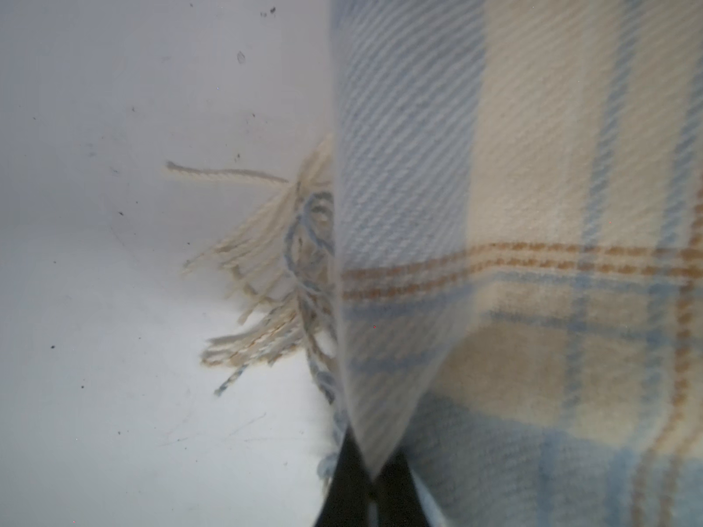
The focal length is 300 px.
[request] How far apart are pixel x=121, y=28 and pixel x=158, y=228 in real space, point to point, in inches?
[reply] About 3.9 in
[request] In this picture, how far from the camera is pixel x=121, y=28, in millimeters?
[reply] About 164 mm
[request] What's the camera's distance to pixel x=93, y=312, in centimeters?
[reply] About 18.2 cm
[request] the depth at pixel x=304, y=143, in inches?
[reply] About 6.1 in
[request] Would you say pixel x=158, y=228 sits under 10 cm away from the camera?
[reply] No
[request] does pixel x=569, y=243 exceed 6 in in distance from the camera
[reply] No
